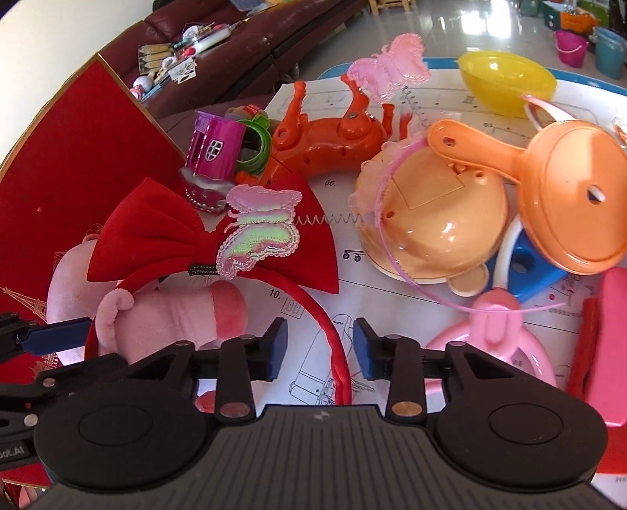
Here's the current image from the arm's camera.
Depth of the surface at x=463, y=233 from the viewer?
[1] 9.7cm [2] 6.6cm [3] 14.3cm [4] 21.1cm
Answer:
3
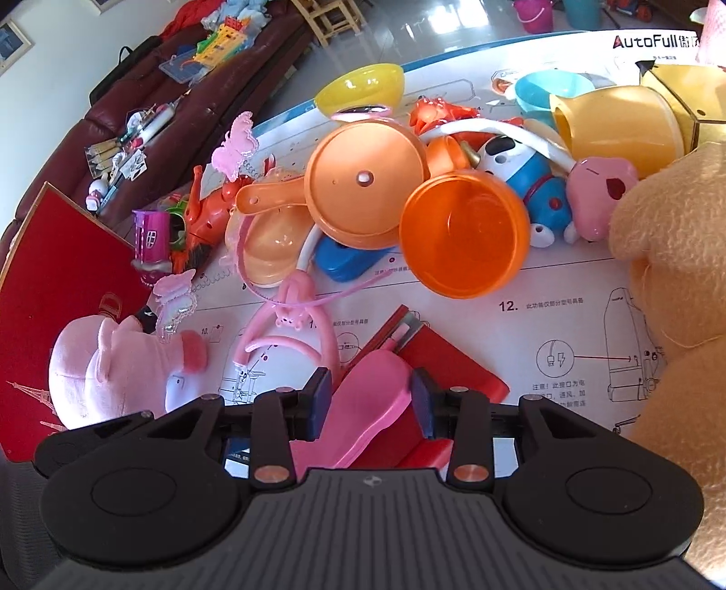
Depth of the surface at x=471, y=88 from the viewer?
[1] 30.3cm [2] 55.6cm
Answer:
1
